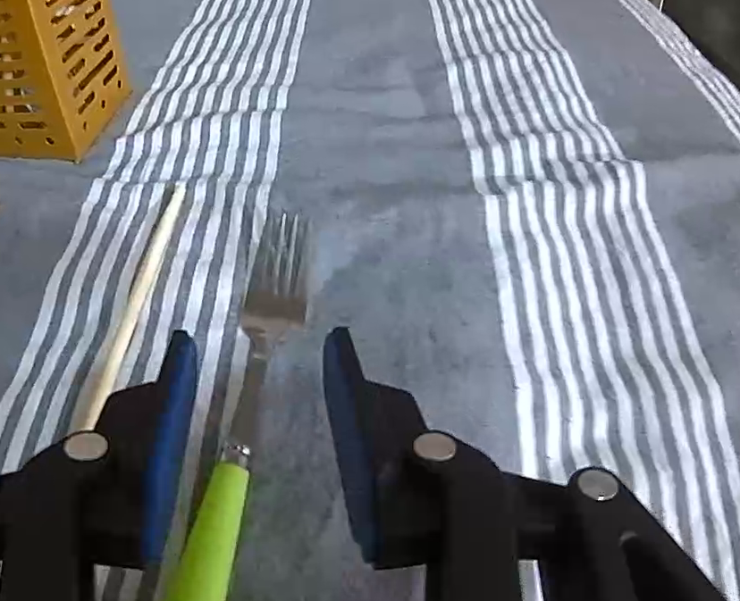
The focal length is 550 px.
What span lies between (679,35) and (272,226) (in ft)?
1.221

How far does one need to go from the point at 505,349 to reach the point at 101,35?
25.4 cm

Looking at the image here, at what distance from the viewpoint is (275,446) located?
166 mm

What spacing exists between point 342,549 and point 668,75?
0.338 metres

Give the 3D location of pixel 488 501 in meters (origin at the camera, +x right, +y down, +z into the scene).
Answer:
(0.018, 0.030, 0.076)

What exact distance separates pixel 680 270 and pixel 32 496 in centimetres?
23.7

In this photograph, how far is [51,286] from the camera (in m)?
0.198

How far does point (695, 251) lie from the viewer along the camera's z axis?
217 mm

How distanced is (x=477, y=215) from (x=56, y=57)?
0.208m

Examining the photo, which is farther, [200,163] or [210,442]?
[200,163]

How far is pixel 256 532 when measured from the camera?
149mm

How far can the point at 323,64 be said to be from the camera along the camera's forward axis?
305 mm

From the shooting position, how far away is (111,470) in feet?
0.242

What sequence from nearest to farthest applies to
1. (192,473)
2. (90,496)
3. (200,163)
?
(90,496) < (192,473) < (200,163)

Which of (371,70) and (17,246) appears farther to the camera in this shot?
(371,70)

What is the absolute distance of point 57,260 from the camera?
0.206 meters

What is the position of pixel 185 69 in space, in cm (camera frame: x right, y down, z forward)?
(-11.1, -14.1, 30.1)

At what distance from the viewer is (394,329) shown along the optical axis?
0.639 feet

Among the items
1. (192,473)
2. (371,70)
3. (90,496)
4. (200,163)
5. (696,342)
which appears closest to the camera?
(90,496)

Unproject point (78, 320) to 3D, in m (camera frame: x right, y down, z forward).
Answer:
(-0.110, 0.011, 0.189)

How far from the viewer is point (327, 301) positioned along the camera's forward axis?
0.202 m

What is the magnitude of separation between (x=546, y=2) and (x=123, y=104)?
0.330m
